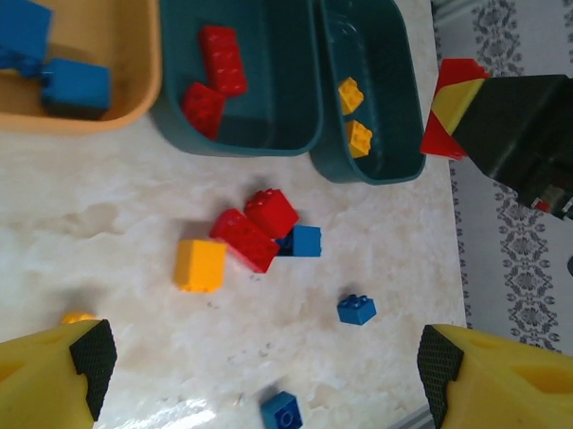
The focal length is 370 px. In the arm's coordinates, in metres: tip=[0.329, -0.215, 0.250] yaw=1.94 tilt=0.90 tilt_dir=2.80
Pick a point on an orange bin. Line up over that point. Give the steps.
Orange bin: pixel (104, 24)
Where the gripper would land: (64, 294)
Offset right in the image: about 0.006 m
Offset up in the image: about 0.222 m
Image right, in the arm's axes = (cos(yaw), sin(yaw)) = (cos(1.94), sin(1.94)) = (-0.361, 0.933)
Image up, in the arm's axes = (-sin(yaw), cos(yaw)) = (-0.933, -0.361)
Move = offset right * image right + offset up * image up = 0.006 * (-0.361, 0.933) + 0.222 * (-0.933, -0.361) = (-0.209, -0.075) m
Target = tip + move = (0.329, -0.215) + (-0.209, -0.075) = (0.120, -0.290) m
Length of the move = sqrt((-0.209)^2 + (-0.075)^2) = 0.222 m
Lined up before moving (within 0.02 m)? 0.222 >= 0.02, so no
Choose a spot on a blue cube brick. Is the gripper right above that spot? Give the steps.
Blue cube brick: pixel (18, 36)
Where the gripper would land: (64, 294)
Offset right in the image: about -0.052 m
Offset up in the image: about 0.168 m
Image right, in the arm's axes = (cos(yaw), sin(yaw)) = (cos(1.94), sin(1.94)) = (-0.361, 0.933)
Image up, in the arm's axes = (-sin(yaw), cos(yaw)) = (-0.933, -0.361)
Move = offset right * image right + offset up * image up = -0.052 * (-0.361, 0.933) + 0.168 * (-0.933, -0.361) = (-0.138, -0.109) m
Target = tip + move = (0.329, -0.215) + (-0.138, -0.109) = (0.191, -0.324) m
Length of the move = sqrt((-0.138)^2 + (-0.109)^2) = 0.176 m
Lined up (within 0.02 m)? 0.176 >= 0.02, so no
